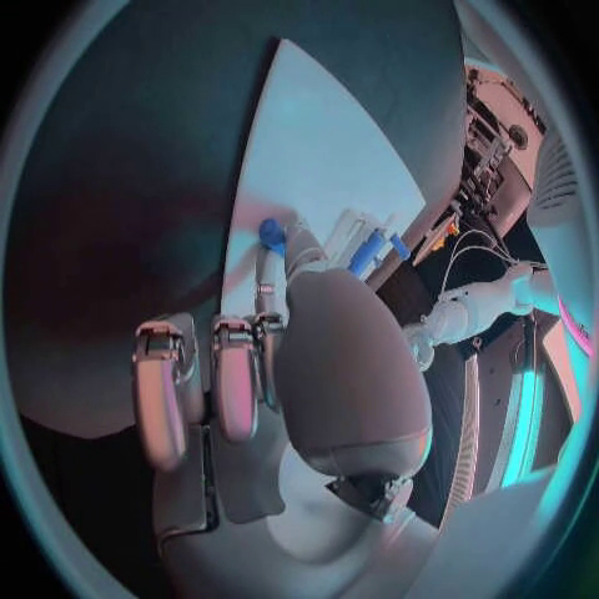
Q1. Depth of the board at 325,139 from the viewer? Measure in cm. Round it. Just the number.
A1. 8

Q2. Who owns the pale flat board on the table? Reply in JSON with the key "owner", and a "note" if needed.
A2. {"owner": null, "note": "The photo can't show who owns the board."}

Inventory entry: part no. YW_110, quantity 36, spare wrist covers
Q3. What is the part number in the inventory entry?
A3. YW_110

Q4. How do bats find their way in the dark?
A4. Many bats make high-pitched calls and listen for the echoes.

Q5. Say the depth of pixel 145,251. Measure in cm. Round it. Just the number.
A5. 7

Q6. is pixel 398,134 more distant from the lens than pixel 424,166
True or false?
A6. False.

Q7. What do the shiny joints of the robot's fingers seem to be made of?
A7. Metal

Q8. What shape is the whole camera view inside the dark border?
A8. Round

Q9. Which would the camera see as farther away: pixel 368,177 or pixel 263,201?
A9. pixel 368,177

